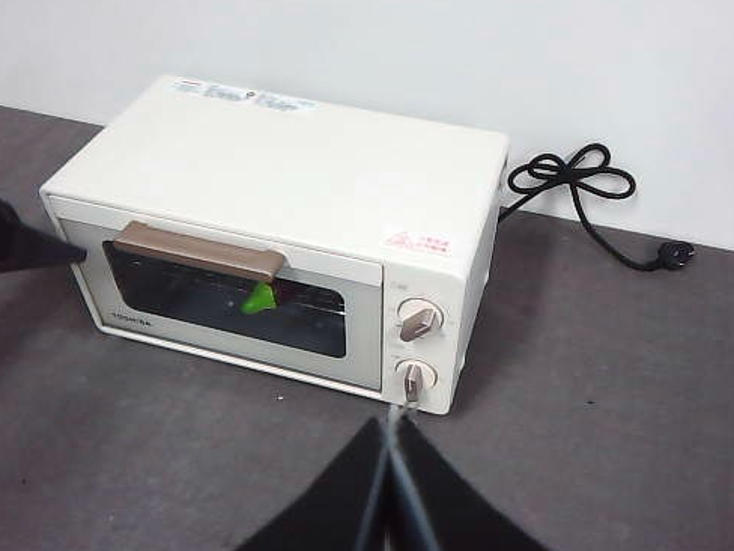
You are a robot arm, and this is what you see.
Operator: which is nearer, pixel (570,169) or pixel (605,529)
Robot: pixel (605,529)
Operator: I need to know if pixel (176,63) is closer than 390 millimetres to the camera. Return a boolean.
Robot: false
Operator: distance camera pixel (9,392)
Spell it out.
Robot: six hundred sixty-four millimetres
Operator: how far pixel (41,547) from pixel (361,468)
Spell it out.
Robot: five hundred fifty-two millimetres
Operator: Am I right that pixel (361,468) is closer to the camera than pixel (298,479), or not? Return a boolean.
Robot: true
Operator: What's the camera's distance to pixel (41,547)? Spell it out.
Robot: five hundred fifty-one millimetres
